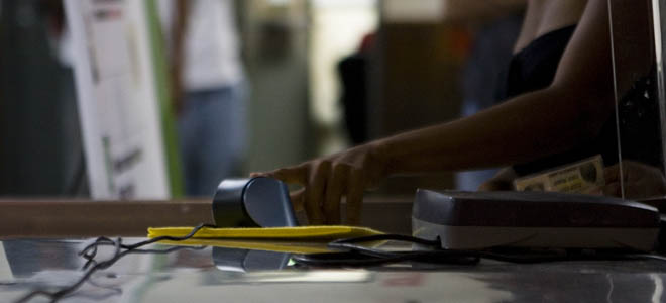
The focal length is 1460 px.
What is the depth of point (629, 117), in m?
1.862
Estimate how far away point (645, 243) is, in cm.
170.0
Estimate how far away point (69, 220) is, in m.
2.195
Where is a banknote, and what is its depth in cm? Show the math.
Location: (567, 178)
Edge pixels: (514, 186), (602, 173)
Size in pixels = sqrt((602 - 514)**2 + (186 - 173)**2) = 89 px
Physical size ~ 12.0 cm
Distance = focal length * physical size / size in pixels = 1460 * 12.0 / 89 = 196.9 cm
